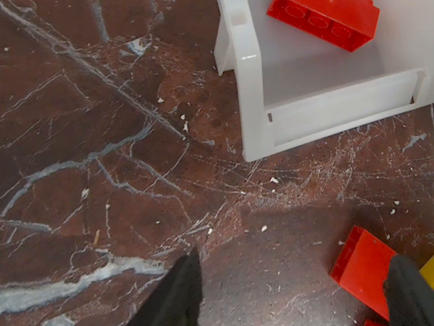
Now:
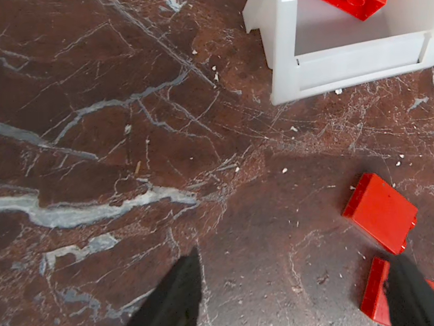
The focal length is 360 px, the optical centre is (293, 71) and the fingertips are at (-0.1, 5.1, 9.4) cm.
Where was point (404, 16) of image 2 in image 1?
[396, 49]
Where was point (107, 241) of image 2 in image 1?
[62, 323]
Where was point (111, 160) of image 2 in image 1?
[66, 230]
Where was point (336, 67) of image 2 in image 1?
[316, 117]
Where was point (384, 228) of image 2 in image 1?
[376, 290]
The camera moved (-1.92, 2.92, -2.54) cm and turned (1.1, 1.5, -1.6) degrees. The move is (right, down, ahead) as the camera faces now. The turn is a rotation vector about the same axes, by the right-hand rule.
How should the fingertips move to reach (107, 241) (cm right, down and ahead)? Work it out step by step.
Match in image 1: (62, 323)
Lens distortion: small
Without the rotation = (62, 323) rotated by (-1.1, -1.5, 1.6) degrees = (38, 331)
Parallax in y = 331 - 241 = 90 px
Pixels from centre = 331 - 71 = 260 px
Depth = (focal length * move down - pixels from centre * move ahead) / parallax = (360 * 2.92 - 260 * (-2.54)) / 90 = (1051.2 - (-660.4)) / 90 = 1711.6 / 90 = 19.0 cm
Right of the camera: about -9.9 cm
Down from the camera: about 8.4 cm
Offset = (right, down, depth) - fingertips = (-9.9, 8.4, 19.0) - (-0.1, 5.1, 9.4) = (-9.8, 3.3, 9.6) cm
Between the fingers? no
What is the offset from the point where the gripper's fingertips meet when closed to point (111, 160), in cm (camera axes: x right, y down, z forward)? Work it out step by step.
Match in image 1: (66, 230)
Lens distortion: small
Without the rotation = (66, 230) rotated by (-1.1, -1.5, 1.6) degrees = (46, 234)
Parallax in y = 234 - 160 = 74 px
Pixels from centre = 234 - 71 = 163 px
Depth = (focal length * move down - pixels from centre * move ahead) / parallax = (360 * 2.92 - 163 * (-2.54)) / 74 = (1051.2 - (-414.02)) / 74 = 1465.22 / 74 = 19.8 cm
Right of the camera: about -10.1 cm
Down from the camera: about 4.5 cm
Offset = (right, down, depth) - fingertips = (-10.1, 4.5, 19.8) - (-0.1, 5.1, 9.4) = (-10.0, -0.6, 10.4) cm
Between the fingers? no
